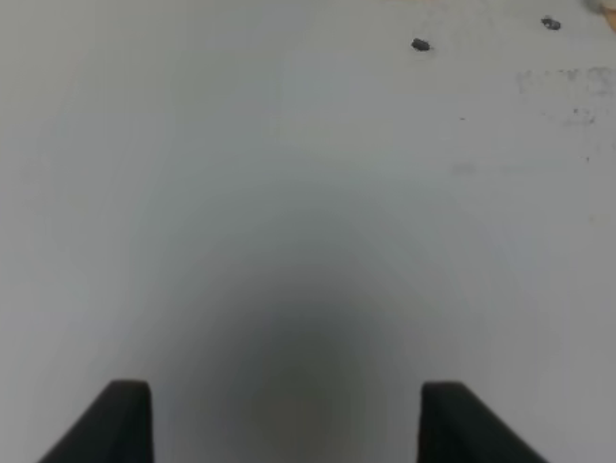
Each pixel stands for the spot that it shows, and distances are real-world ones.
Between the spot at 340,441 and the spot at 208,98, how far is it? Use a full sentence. The 3D distance between the spot at 208,98 and the spot at 340,441 comes to 0.183 m.
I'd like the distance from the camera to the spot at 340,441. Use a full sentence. Seen from the camera, the spot at 340,441 lies at a depth of 0.336 m.
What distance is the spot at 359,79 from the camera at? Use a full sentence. From where the picture was taken, the spot at 359,79 is about 0.427 m away.
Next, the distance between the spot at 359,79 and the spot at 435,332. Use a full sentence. In the real scene, the spot at 359,79 and the spot at 435,332 are separated by 0.142 m, point to point.
